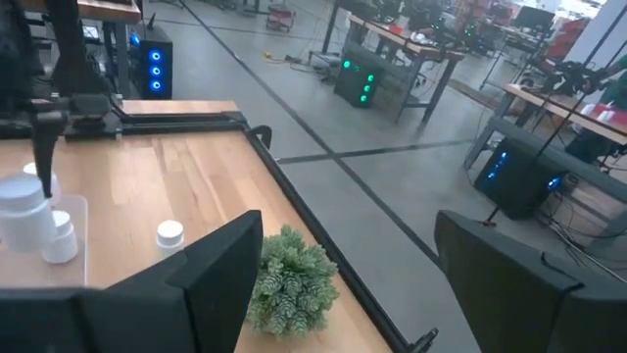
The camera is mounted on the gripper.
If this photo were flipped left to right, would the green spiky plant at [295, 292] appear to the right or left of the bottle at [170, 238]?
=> left
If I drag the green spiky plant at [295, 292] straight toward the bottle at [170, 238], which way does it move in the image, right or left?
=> left
